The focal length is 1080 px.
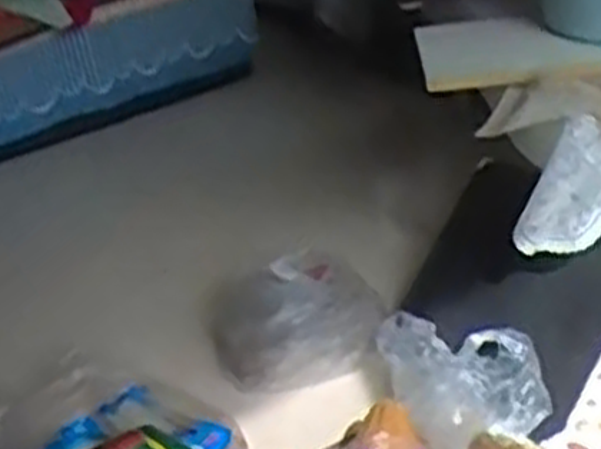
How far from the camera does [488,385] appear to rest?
144.2 cm

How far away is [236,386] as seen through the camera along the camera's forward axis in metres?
1.601

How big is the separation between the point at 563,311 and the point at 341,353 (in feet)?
1.145

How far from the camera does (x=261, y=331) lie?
159.4cm

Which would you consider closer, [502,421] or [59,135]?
[502,421]

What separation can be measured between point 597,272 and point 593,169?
0.149m

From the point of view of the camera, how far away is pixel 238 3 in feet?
9.358

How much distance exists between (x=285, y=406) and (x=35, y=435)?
0.383 m

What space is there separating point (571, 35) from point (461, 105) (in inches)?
41.02

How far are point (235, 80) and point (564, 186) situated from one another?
60.94 inches

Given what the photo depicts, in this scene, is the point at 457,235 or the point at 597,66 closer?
the point at 597,66

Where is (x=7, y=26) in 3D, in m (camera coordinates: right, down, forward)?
(-0.717, -0.485, 2.660)

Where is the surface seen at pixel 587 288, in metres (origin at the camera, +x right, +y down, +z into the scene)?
(0.395, 0.088, 1.486)

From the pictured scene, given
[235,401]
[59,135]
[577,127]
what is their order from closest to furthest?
[577,127], [235,401], [59,135]

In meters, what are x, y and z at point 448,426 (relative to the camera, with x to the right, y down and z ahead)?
(0.195, 0.267, 1.421)

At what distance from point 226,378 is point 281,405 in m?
0.093

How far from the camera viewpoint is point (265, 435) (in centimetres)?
162.0

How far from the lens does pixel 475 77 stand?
1550 millimetres

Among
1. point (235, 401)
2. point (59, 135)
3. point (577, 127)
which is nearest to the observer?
point (577, 127)

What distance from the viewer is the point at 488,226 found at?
1.705 metres

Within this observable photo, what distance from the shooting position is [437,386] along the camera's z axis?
1.452 m

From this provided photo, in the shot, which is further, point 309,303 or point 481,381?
point 309,303

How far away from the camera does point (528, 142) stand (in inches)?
60.37
